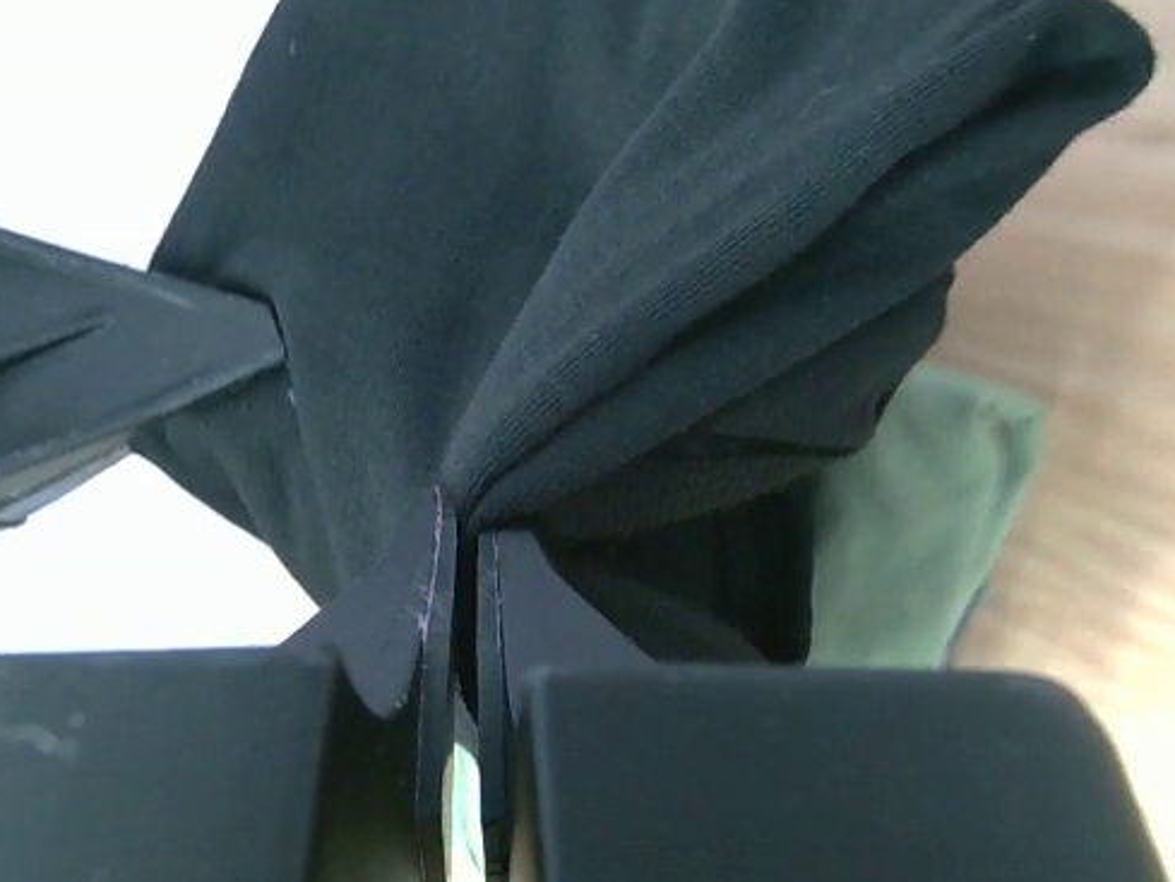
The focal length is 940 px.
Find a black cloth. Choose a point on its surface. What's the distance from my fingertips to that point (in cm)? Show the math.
Where the fingertips would meet: at (471, 509), depth ~ 14.9 cm
Black cloth: at (734, 94), depth ~ 13.3 cm
Forward = object depth - fingertip depth = 13.3 - 14.9 = -1.6 cm
Right of the fingertips ~ 3.8 cm
Down from the fingertips ~ -6.1 cm
Distance = sqrt(forward**2 + right**2 + down**2) = sqrt((-1.6)**2 + 3.8**2 + (-6.1)**2) = 7.4 cm
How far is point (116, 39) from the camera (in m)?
0.483
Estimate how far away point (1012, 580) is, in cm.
22.3
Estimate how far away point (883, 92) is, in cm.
12.0
